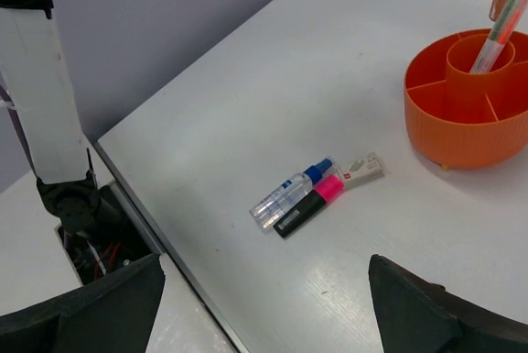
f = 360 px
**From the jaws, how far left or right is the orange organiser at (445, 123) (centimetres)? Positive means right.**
17.3

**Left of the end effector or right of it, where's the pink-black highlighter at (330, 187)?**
right

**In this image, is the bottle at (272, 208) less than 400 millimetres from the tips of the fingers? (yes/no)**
Yes.

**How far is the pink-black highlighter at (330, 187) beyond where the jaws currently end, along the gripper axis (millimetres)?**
249

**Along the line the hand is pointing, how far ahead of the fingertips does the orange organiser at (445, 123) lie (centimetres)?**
22.7

